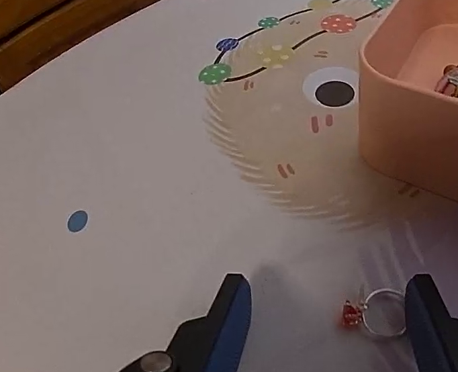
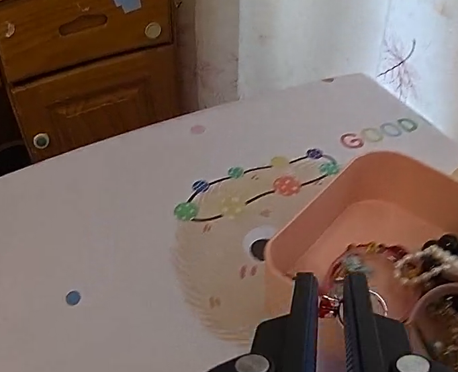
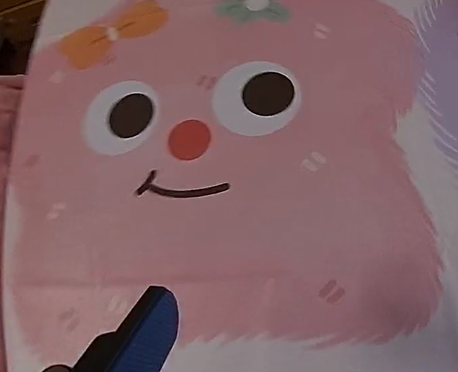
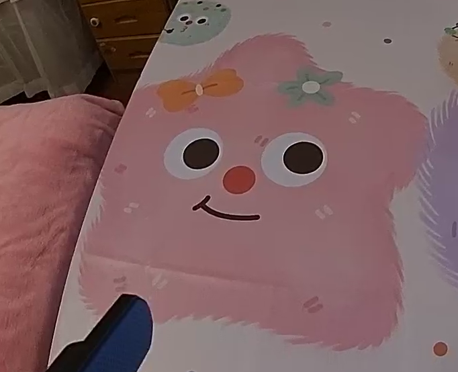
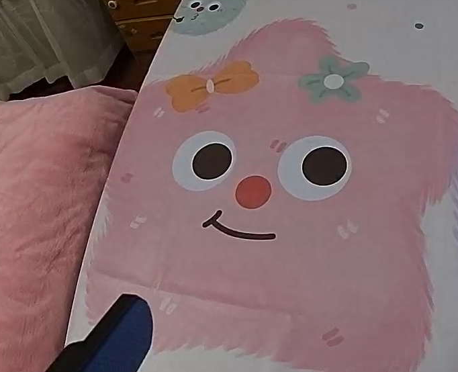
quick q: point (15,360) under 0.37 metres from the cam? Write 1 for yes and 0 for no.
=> 0
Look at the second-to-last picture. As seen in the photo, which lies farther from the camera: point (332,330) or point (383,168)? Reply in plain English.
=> From the camera's viewpoint, the farther of point (332,330) and point (383,168) is point (383,168).
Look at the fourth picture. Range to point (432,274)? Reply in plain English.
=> The range from the camera to point (432,274) is 0.330 metres.
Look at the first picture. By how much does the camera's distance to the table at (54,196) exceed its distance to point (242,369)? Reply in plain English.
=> The front-to-back separation from point (242,369) back to the table at (54,196) is 0.062 metres.
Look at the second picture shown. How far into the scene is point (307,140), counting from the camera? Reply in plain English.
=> Relative to the camera, point (307,140) sits at a depth of 0.342 metres.
